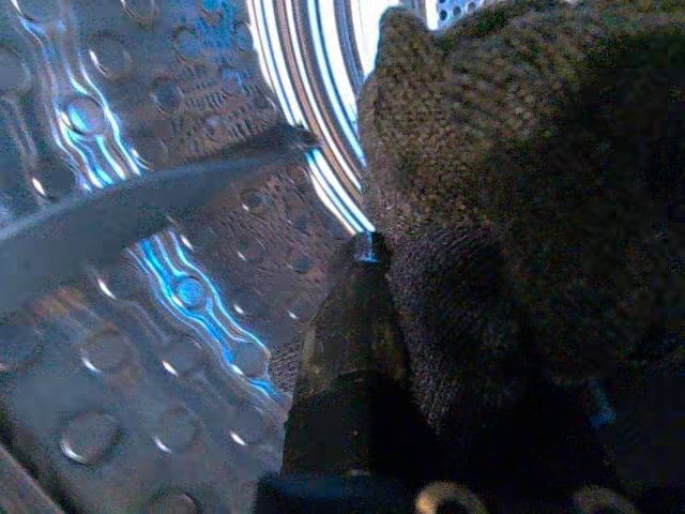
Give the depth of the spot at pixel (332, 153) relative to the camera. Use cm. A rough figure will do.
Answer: 43
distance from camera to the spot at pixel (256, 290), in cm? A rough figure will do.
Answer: 35
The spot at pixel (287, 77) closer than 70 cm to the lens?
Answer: yes
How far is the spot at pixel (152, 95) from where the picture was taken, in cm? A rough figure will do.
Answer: 32
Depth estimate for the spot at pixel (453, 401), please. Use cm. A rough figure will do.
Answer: 6
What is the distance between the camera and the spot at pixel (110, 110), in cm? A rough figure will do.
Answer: 30
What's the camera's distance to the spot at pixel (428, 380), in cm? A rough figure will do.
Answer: 6
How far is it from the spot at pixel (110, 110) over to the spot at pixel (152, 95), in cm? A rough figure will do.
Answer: 4
